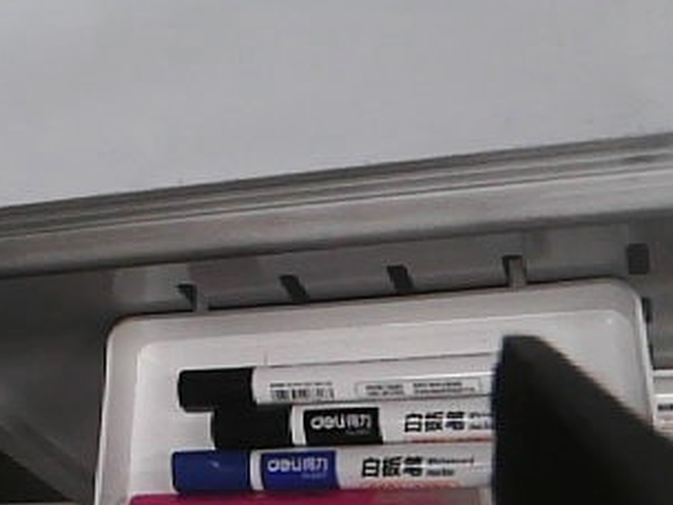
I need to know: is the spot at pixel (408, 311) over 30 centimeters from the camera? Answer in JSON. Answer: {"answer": true}
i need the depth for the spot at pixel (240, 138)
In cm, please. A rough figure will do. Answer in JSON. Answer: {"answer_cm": 27}
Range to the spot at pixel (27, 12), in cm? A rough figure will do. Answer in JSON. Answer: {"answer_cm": 26}
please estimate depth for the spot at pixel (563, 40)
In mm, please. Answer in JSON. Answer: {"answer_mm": 245}
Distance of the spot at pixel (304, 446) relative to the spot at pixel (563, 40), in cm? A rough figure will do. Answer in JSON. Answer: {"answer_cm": 21}
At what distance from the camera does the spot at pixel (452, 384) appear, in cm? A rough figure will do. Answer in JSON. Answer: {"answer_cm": 41}
